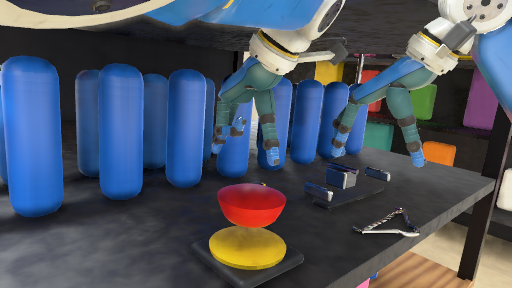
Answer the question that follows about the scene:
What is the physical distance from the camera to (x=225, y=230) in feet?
1.747

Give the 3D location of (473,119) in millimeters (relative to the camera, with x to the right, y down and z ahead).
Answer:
(1629, -184, 2457)

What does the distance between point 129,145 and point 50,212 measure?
17.9 centimetres

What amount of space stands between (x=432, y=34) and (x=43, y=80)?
22.62 inches

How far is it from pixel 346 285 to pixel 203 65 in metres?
1.664

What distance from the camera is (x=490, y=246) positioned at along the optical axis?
254.0 cm

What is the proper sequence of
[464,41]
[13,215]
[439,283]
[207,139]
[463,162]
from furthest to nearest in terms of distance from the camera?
[463,162]
[439,283]
[207,139]
[13,215]
[464,41]

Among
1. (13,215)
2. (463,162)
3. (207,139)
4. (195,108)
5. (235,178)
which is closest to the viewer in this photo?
(13,215)

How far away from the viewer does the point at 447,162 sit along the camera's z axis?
261.5 centimetres

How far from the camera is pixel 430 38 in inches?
15.85

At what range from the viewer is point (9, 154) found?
1.766 ft

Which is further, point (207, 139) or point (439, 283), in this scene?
point (439, 283)

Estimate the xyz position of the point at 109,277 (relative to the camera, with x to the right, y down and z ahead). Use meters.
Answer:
(-0.197, 0.179, 0.441)

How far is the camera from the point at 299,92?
40.78 inches

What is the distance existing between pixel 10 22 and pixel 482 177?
1.346 m

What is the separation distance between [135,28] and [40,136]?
2.683ft

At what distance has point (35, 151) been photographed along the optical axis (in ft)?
1.779

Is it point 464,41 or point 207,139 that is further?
point 207,139

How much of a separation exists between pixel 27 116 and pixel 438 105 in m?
3.039

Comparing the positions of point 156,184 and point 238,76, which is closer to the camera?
point 238,76

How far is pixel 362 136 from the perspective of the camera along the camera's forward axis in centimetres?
126.6

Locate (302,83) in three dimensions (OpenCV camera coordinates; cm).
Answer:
(14.6, -19.0, 103.0)

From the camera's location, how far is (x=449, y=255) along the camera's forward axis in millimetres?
2348
